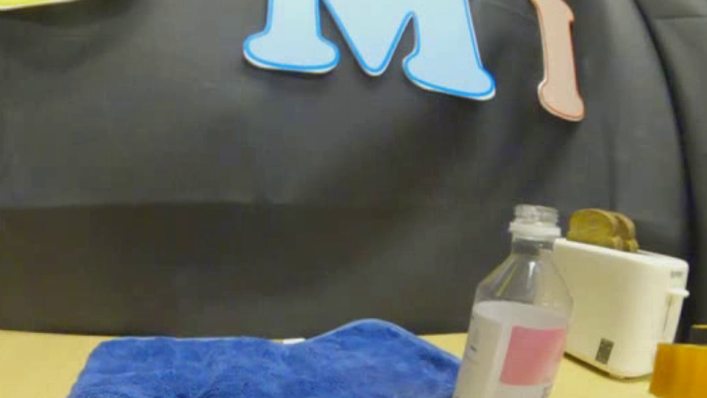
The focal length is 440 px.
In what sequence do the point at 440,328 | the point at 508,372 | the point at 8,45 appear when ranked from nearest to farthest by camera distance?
the point at 508,372
the point at 8,45
the point at 440,328

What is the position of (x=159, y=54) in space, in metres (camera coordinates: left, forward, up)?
(0.231, 0.490, 0.221)

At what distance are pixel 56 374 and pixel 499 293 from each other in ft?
1.385

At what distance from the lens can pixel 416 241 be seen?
2.001ft

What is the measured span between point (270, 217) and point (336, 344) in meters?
0.200

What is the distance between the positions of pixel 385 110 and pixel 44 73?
1.488 feet

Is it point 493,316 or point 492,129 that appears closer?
point 493,316

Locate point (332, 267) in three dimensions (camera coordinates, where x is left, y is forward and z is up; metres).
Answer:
(0.027, 0.568, -0.102)

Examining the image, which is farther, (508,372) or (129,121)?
(129,121)

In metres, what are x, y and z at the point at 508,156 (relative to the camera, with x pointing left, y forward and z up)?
(-0.252, 0.670, 0.085)

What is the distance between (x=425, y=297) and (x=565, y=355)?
0.236 m

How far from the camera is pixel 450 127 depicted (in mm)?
632

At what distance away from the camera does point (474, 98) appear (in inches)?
25.50

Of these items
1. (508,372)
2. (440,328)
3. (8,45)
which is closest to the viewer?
(508,372)

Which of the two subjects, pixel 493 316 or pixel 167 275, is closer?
pixel 493 316

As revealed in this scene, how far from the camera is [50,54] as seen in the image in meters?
0.429

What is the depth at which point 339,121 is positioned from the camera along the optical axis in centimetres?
57.2

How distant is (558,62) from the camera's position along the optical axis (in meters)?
0.725

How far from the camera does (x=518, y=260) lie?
23.9cm

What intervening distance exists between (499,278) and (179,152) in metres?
0.407

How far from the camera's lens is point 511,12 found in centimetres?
69.4

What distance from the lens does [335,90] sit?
0.572 metres

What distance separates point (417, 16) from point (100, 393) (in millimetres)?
679
